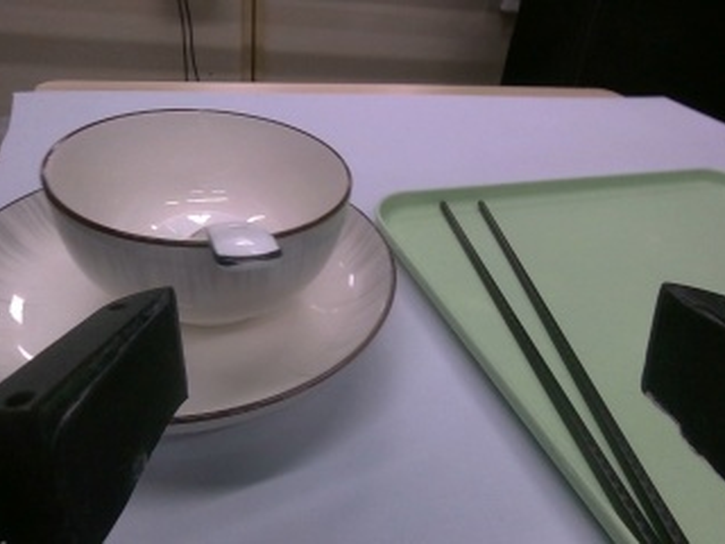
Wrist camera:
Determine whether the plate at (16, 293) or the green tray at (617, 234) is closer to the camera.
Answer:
the plate
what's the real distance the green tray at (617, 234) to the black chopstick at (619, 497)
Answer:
216 millimetres
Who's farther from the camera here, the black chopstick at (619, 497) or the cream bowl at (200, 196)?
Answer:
the cream bowl
